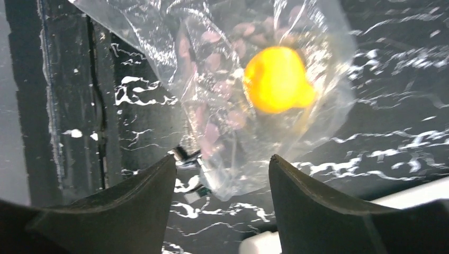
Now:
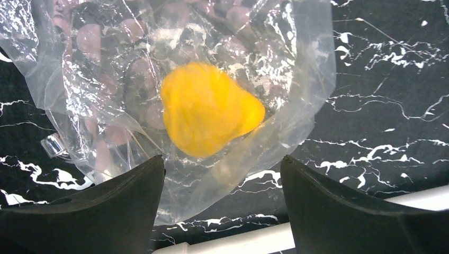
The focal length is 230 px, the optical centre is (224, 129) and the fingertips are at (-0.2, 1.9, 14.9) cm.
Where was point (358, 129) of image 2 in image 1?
[400, 121]
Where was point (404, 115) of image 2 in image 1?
[439, 104]
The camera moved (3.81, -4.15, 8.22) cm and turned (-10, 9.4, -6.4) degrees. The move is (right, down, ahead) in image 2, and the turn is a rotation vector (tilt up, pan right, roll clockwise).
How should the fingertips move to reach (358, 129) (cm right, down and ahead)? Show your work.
Same point in image 1: (400, 121)
Lens distortion: small
Without the rotation = (400, 121) rotated by (10, -9.4, 6.4) degrees = (350, 99)
Disparity in y = 99 - 129 = -30 px
Pixels from centre = 99 - 129 = -30 px
Depth = (focal length * move down - pixels from centre * move ahead) / disparity = (230 * (-4.15) - (-30) * 8.22) / (-30) = (-954.5 - (-246.6)) / (-30) = -707.9 / (-30) = 23.6 cm
Right of the camera = (x - centre x) * depth / focal length = (358 - 224) * 23.6 / 230 = 13.7 cm
Down from the camera = (y - centre y) * depth / focal length = (129 - 129) * 23.6 / 230 = 0.0 cm
Offset = (right, down, depth) - fingertips = (13.7, 0.0, 23.6) - (-0.2, 1.9, 14.9) = (13.9, -1.9, 8.7) cm
Between the fingers? no
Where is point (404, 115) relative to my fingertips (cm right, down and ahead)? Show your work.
Same point in image 1: (439, 104)
Lens distortion: small
Without the rotation = (439, 104) rotated by (10, -9.4, 6.4) degrees = (384, 88)
Disparity in y = 88 - 115 = -27 px
Pixels from centre = 88 - 129 = -41 px
Depth = (focal length * move down - pixels from centre * move ahead) / disparity = (230 * (-4.15) - (-41) * 8.22) / (-27) = (-954.5 - (-337.02)) / (-27) = -617.48 / (-27) = 22.9 cm
Right of the camera ~ 18.1 cm
Down from the camera ~ -1.4 cm
Offset = (right, down, depth) - fingertips = (18.1, -1.4, 22.9) - (-0.2, 1.9, 14.9) = (18.3, -3.3, 8.0) cm
Between the fingers? no
